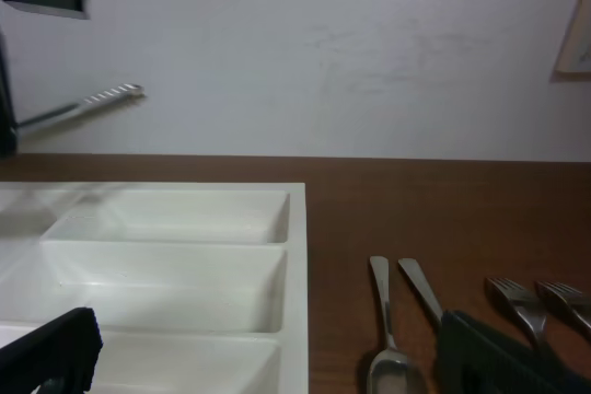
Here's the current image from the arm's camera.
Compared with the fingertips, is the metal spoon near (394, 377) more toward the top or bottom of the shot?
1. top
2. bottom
2. bottom
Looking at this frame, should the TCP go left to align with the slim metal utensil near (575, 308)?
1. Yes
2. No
2. No
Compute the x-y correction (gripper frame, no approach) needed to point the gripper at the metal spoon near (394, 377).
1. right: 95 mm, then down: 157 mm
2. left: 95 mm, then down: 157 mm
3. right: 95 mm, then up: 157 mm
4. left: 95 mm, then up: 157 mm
1. right: 95 mm, then down: 157 mm
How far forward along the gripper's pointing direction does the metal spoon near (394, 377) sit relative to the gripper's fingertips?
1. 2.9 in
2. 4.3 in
2. 4.3 in
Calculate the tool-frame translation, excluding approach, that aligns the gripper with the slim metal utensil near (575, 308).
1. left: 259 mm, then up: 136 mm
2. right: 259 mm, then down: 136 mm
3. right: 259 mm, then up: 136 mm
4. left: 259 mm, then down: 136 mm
2. right: 259 mm, then down: 136 mm
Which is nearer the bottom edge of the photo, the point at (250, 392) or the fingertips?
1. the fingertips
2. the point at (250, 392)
2. the point at (250, 392)
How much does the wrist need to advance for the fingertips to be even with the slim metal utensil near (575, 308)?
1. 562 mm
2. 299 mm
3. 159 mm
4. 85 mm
3. 159 mm
